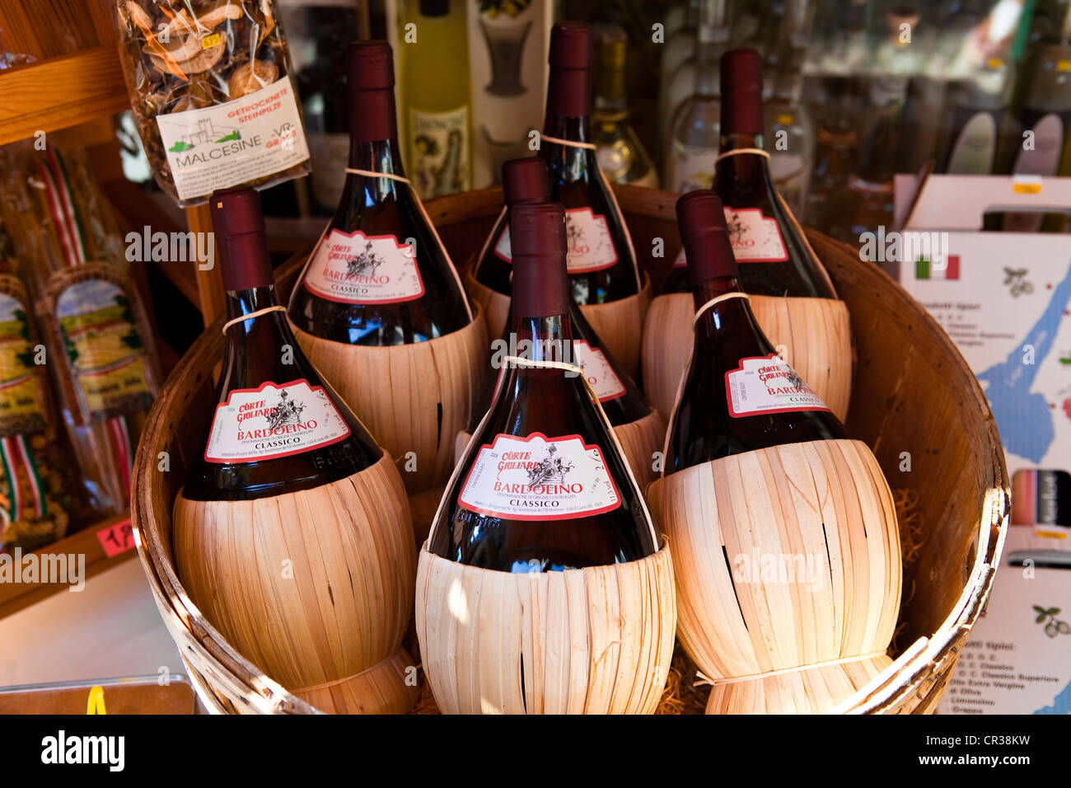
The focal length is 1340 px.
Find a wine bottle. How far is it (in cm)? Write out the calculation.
Pixel: (285, 491)
Endpoints: (221, 195), (341, 710)
Span in pixels = sqrt((341 - 221)**2 + (710 - 195)**2) = 529 px
Physical span ~ 30.9 cm
Distance = focal length * physical span / span in pixels = 1340 * 30.9 / 529 = 78.3 cm
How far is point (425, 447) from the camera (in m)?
0.902
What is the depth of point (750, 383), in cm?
79.7
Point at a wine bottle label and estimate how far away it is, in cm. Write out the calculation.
Pixel: (539, 480)
Endpoints: (466, 480), (611, 480)
Span in pixels = 611 - 466 = 145 px
Physical span ~ 7.9 cm
Distance = focal length * physical span / span in pixels = 1340 * 7.9 / 145 = 73.0 cm
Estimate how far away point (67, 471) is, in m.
1.035
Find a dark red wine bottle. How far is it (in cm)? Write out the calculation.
Pixel: (541, 439)
Endpoints: (535, 202), (544, 569)
Span in pixels = sqrt((544 - 535)**2 + (569 - 202)**2) = 367 px
Physical span ~ 20.0 cm
Distance = focal length * physical span / span in pixels = 1340 * 20.0 / 367 = 73.0 cm
